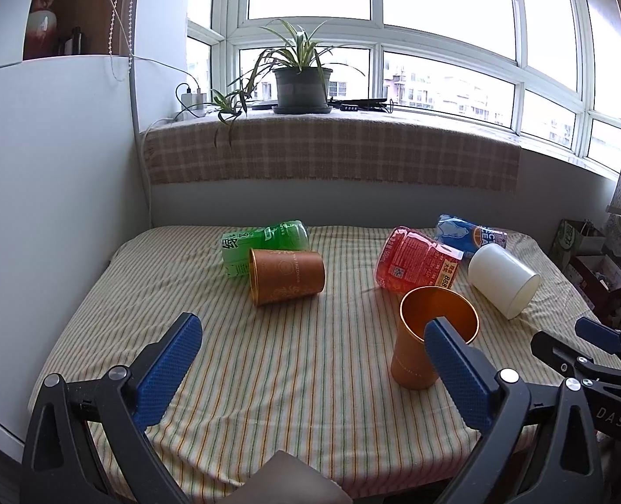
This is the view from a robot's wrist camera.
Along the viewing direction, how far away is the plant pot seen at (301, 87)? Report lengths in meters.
0.533 m

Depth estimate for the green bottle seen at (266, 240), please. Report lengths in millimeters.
350 mm

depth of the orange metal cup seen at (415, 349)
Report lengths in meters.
0.190 m

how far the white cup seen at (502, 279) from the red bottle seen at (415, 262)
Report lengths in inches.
5.0 in

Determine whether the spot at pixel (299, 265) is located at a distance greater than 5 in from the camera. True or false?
true

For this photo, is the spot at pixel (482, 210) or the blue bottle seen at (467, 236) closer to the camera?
the blue bottle seen at (467, 236)

